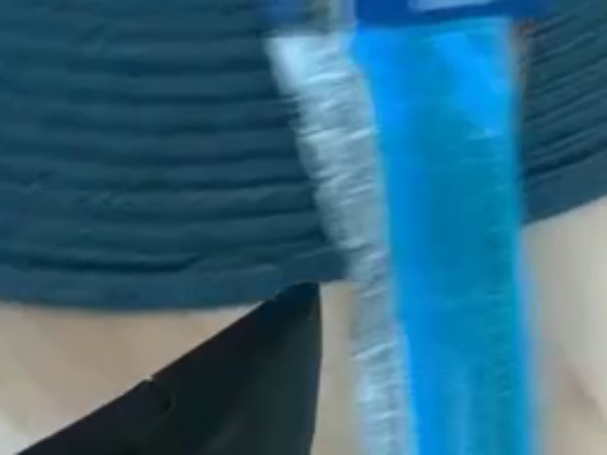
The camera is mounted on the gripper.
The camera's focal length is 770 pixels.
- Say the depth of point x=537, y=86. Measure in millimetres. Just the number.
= 131
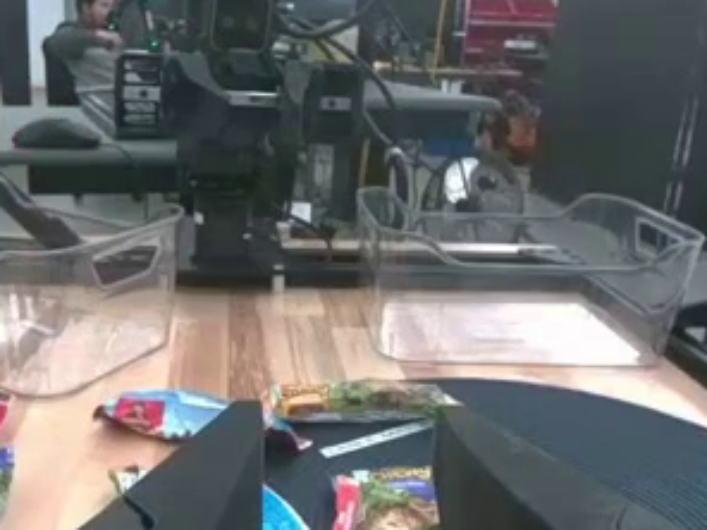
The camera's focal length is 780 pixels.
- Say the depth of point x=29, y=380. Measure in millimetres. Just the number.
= 529
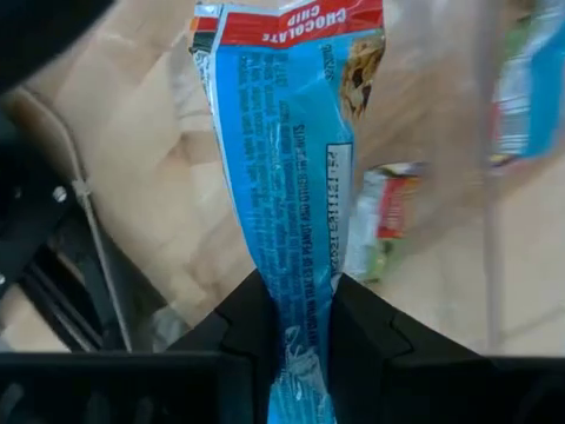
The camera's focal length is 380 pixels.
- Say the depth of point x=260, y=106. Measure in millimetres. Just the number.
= 73
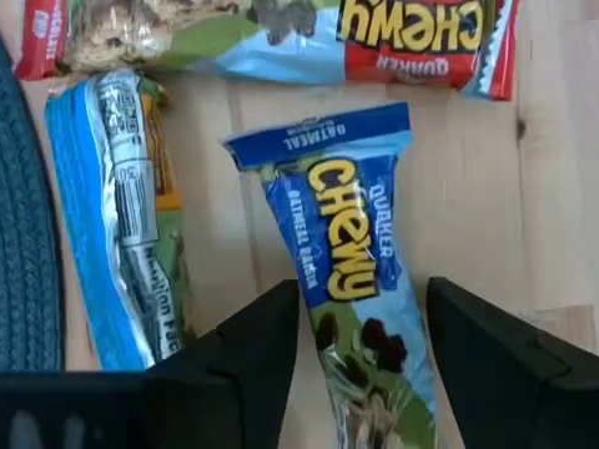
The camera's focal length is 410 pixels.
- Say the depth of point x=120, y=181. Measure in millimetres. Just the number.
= 97
